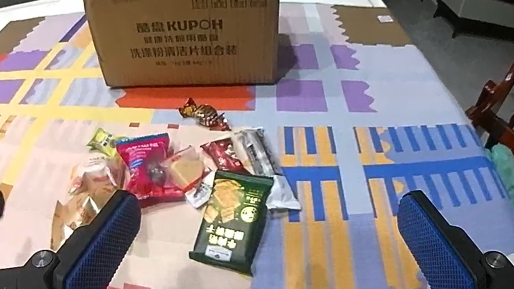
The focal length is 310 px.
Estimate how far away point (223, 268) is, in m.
0.231
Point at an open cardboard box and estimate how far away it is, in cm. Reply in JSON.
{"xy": [186, 22], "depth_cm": 34.0}
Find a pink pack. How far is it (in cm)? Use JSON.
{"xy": [146, 164], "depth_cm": 27.6}
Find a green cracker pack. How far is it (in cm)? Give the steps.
Location: (233, 215)
Endpoints: (203, 210), (264, 228)
Apparent span = √((264 - 203)² + (228 - 210)²) = 64 px
Real span ≈ 5.3 cm
Depth = focal length · real span / apparent span = 310 · 5.3 / 64 = 25.7 cm
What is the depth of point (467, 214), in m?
0.260
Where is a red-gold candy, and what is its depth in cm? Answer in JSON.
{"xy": [205, 113], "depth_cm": 34.8}
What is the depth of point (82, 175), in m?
0.256
